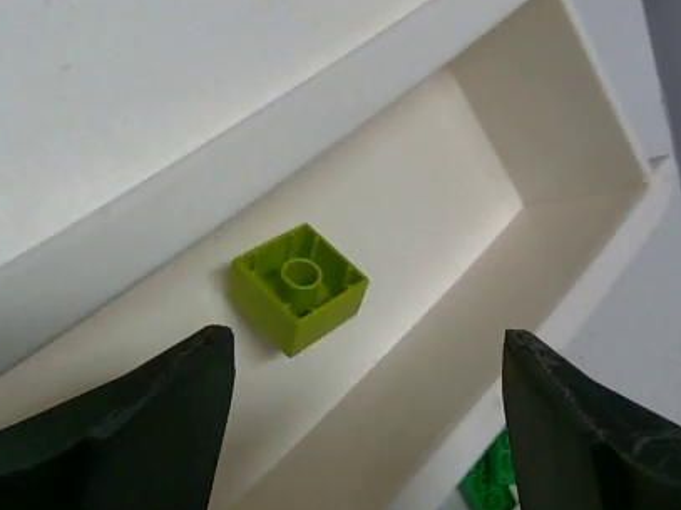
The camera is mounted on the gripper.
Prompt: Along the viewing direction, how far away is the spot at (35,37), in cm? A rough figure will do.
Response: 13 cm

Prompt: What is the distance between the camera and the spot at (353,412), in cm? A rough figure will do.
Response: 23 cm

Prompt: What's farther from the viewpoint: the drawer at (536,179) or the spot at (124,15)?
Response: the drawer at (536,179)

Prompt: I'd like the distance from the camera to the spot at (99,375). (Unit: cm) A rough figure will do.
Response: 20 cm

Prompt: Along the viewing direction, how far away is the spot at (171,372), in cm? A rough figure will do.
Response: 11 cm

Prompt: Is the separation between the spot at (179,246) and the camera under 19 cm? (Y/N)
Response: Y

